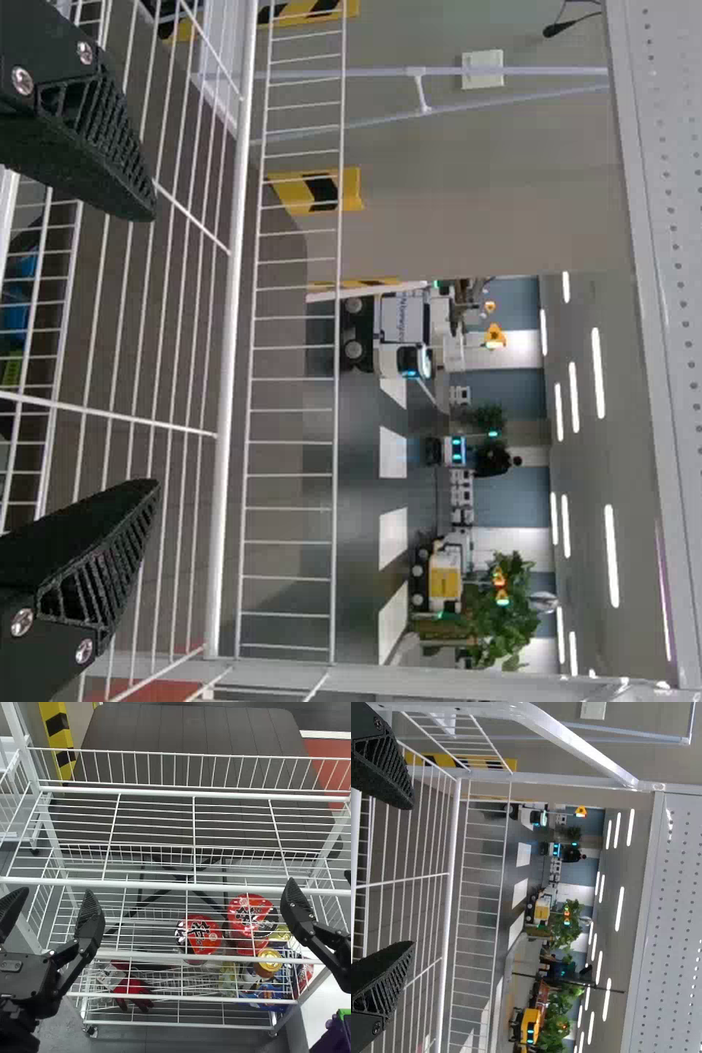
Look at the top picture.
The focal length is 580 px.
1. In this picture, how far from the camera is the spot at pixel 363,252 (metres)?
The spot at pixel 363,252 sits about 2.07 m away.
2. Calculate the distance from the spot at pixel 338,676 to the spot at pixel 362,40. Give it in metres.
About 1.81 m, straight-line.
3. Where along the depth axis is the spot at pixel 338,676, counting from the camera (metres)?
About 0.43 m.
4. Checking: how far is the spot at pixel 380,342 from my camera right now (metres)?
I'd estimate 4.59 m.
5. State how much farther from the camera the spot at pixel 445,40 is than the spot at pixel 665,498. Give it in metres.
Around 1.29 m deeper.
